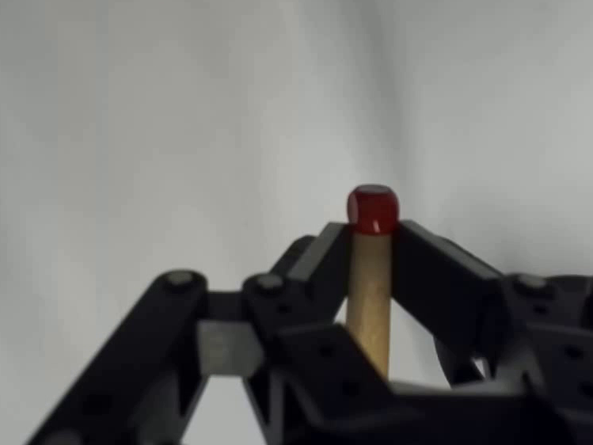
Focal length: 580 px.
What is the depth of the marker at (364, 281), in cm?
16.6
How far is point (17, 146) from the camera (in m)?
0.30
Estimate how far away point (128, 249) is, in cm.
32.3
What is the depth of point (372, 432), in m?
0.08
